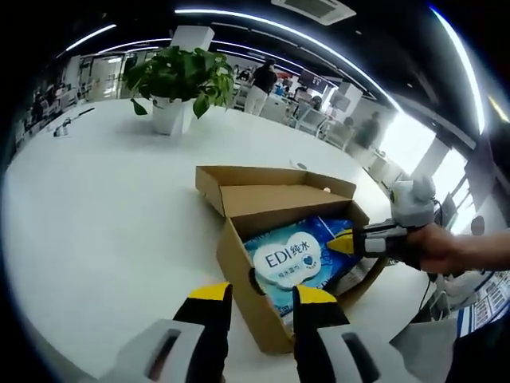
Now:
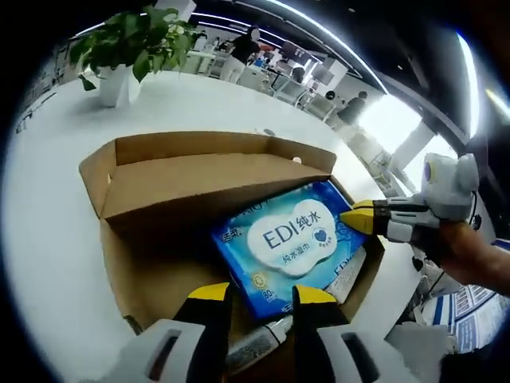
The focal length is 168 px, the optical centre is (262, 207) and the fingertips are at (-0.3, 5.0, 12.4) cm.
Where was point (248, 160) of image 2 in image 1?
[290, 190]
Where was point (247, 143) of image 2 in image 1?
[289, 176]
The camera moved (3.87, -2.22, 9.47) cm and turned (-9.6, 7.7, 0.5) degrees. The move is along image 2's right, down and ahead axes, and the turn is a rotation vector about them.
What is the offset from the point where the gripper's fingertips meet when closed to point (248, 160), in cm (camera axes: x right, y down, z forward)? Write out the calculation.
Same point in image 1: (290, 190)
Lens distortion: too large to triangulate
Depth ≈ 25.1 cm
Right of the camera ≈ -2.2 cm
Down from the camera ≈ -7.2 cm
Offset = (right, down, depth) − fingertips = (-2.2, -7.2, 25.1) − (-0.3, 5.0, 12.4) = (-1.9, -12.2, 12.7) cm
Would the fingertips close on that exact spot? no
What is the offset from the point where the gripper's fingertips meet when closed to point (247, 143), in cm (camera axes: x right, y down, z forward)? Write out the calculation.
Same point in image 1: (289, 176)
Lens distortion: too large to triangulate
Depth ≈ 30.2 cm
Right of the camera ≈ -2.9 cm
Down from the camera ≈ -12.2 cm
Offset = (right, down, depth) − fingertips = (-2.9, -12.2, 30.2) − (-0.3, 5.0, 12.4) = (-2.6, -17.2, 17.8) cm
Would the fingertips close on that exact spot? no
